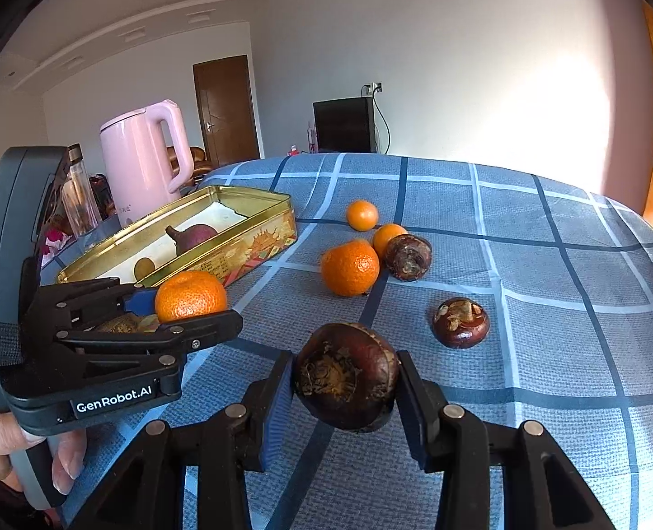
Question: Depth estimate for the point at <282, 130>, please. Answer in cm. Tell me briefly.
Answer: 329 cm from the camera.

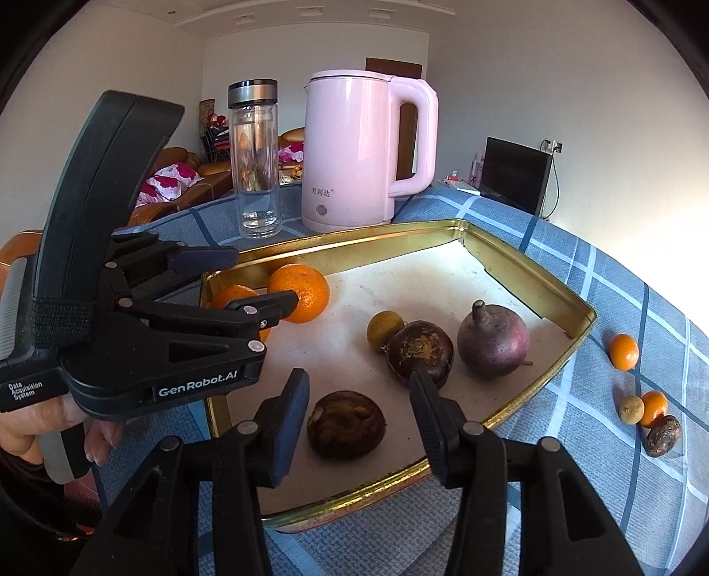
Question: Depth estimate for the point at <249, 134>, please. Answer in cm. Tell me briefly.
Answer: 27 cm from the camera.

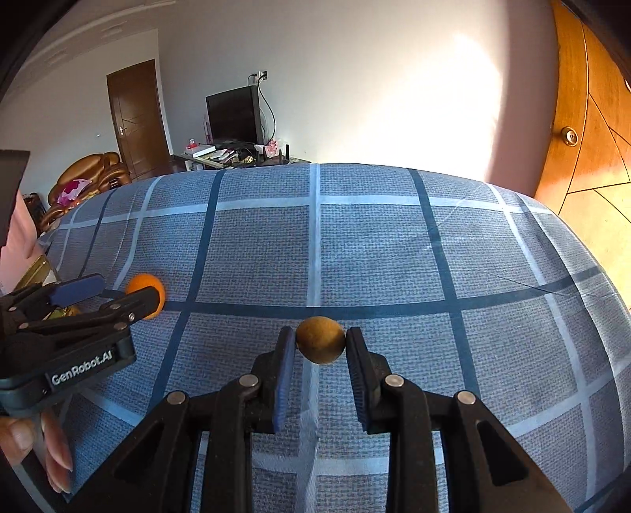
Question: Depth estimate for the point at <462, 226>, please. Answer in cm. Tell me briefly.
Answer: 19 cm from the camera.

